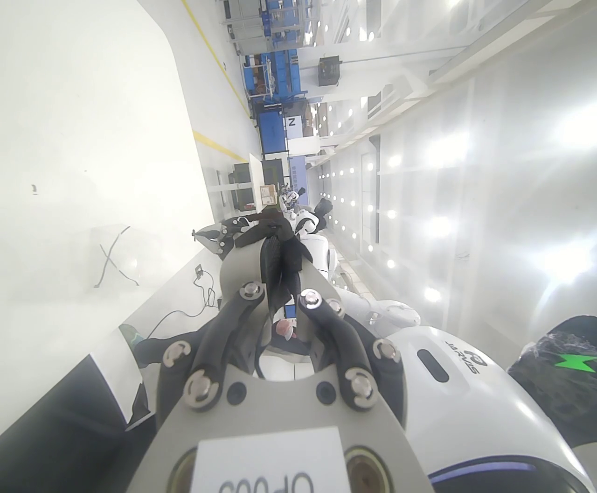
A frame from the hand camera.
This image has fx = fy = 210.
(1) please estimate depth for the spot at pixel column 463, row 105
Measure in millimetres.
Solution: 3704
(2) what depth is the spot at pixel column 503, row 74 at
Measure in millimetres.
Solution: 3164
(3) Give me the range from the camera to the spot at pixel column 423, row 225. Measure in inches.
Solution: 180.7
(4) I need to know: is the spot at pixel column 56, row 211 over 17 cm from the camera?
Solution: Yes
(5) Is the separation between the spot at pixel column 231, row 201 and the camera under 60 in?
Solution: No
